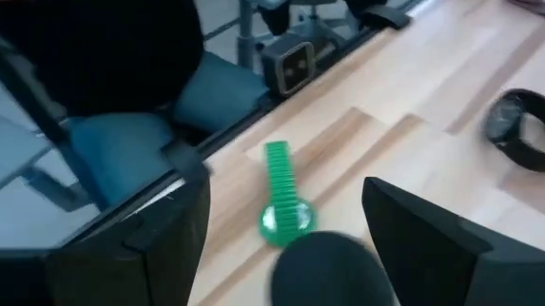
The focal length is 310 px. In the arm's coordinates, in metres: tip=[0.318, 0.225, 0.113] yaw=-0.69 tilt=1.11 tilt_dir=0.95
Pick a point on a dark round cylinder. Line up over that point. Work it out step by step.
Dark round cylinder: at (331, 267)
Where the gripper would land: (300, 295)
Error right in the image ≈ 0.014 m
Error up in the image ≈ -0.018 m, ignoring height (the point only appears above the landing spot because of the viewpoint)
Image right, in the arm's axes = (cos(yaw), sin(yaw)) = (cos(-0.69), sin(-0.69)) = (0.771, -0.637)
Image up, in the arm's axes = (-sin(yaw), cos(yaw)) = (0.637, 0.771)
Move = error right * image right + error up * image up = 0.014 * (0.771, -0.637) + (-0.018) * (0.637, 0.771) = (-0.001, -0.023) m
New position = tip + move = (0.318, 0.225) + (-0.001, -0.023) = (0.317, 0.202) m
Distance to move = sqrt((-0.001)^2 + (-0.023)^2) = 0.023 m
Lined up before moving (within 0.02 m)? 0.023 >= 0.02, so no
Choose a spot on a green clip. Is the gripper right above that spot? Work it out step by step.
Green clip: at (281, 200)
Where the gripper would land: (300, 295)
Error right in the image ≈ -0.007 m
Error up in the image ≈ 0.051 m
Image right, in the arm's axes = (cos(yaw), sin(yaw)) = (cos(-0.69), sin(-0.69)) = (0.771, -0.637)
Image up, in the arm's axes = (-sin(yaw), cos(yaw)) = (0.637, 0.771)
Move = error right * image right + error up * image up = -0.007 * (0.771, -0.637) + 0.051 * (0.637, 0.771) = (0.027, 0.044) m
New position = tip + move = (0.318, 0.225) + (0.027, 0.044) = (0.345, 0.269) m
Distance to move = sqrt(0.027^2 + 0.044^2) = 0.052 m
Lined up (within 0.02 m)? 0.052 >= 0.02, so no
